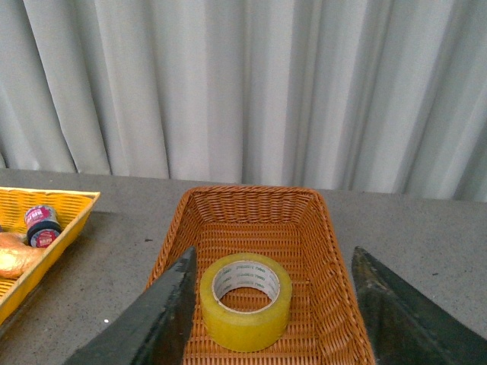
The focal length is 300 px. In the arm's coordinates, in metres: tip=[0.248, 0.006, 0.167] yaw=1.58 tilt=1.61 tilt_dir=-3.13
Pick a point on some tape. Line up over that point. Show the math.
Tape: pixel (243, 325)
Where the gripper would land: below the image
Error right in the image ≈ -0.012 m
Error up in the image ≈ 0.141 m
Image right, in the arm's axes = (cos(yaw), sin(yaw)) = (cos(1.58), sin(1.58)) = (-0.009, 1.000)
Image up, in the arm's axes = (-sin(yaw), cos(yaw)) = (-1.000, -0.009)
Move = error right * image right + error up * image up = -0.012 * (-0.009, 1.000) + 0.141 * (-1.000, -0.009) = (-0.141, -0.013) m
Target = tip + move = (0.248, 0.006) + (-0.141, -0.013) = (0.107, -0.007) m
Distance to move = sqrt((-0.141)^2 + (-0.013)^2) = 0.142 m
Already lined up (within 0.02 m)? 0.142 >= 0.02, so no
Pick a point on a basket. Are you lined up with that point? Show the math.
Basket: pixel (307, 243)
Where the gripper would land: below the image
Error right in the image ≈ 0.090 m
Error up in the image ≈ 0.313 m
Image right, in the arm's axes = (cos(yaw), sin(yaw)) = (cos(1.58), sin(1.58)) = (-0.009, 1.000)
Image up, in the arm's axes = (-sin(yaw), cos(yaw)) = (-1.000, -0.009)
Move = error right * image right + error up * image up = 0.090 * (-0.009, 1.000) + 0.313 * (-1.000, -0.009) = (-0.314, 0.087) m
Target = tip + move = (0.248, 0.006) + (-0.314, 0.087) = (-0.066, 0.093) m
Distance to move = sqrt((-0.314)^2 + 0.087^2) = 0.326 m
Lined up (within 0.02 m)? 0.326 >= 0.02, so no
